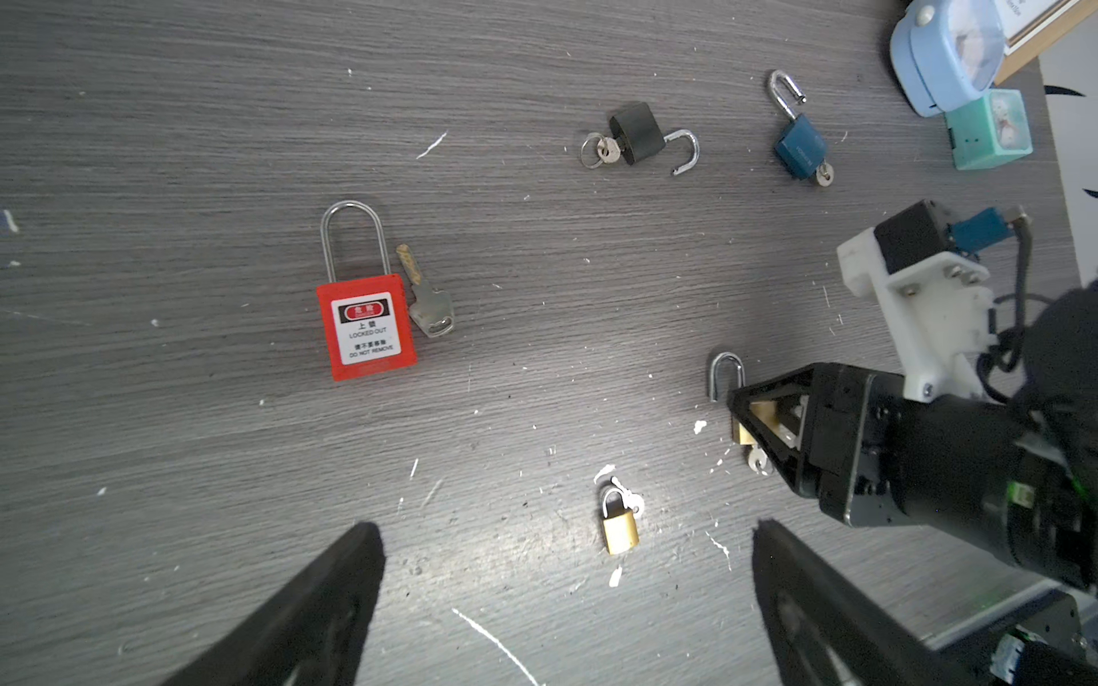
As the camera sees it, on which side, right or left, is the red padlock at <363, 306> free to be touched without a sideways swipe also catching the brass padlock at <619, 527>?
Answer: Left
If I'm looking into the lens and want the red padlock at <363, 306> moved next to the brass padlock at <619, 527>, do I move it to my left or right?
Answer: Left
